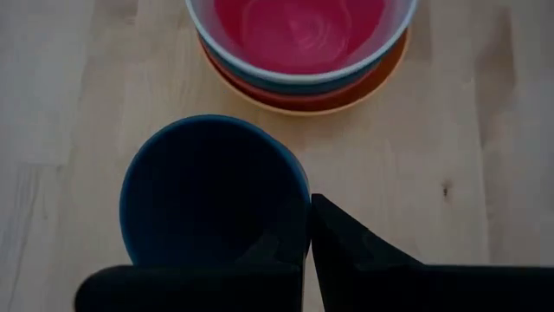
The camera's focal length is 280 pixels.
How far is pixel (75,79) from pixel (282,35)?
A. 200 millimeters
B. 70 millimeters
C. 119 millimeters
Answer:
A. 200 millimeters
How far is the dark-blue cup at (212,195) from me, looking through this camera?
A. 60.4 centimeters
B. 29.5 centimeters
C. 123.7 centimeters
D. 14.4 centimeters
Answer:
D. 14.4 centimeters
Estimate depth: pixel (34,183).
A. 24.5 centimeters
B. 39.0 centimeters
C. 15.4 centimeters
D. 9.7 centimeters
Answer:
A. 24.5 centimeters
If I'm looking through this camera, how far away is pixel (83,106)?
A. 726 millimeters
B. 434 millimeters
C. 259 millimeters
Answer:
C. 259 millimeters
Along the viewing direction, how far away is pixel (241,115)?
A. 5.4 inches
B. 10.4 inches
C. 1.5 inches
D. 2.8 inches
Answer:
B. 10.4 inches
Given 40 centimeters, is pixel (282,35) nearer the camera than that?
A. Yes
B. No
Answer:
A. Yes
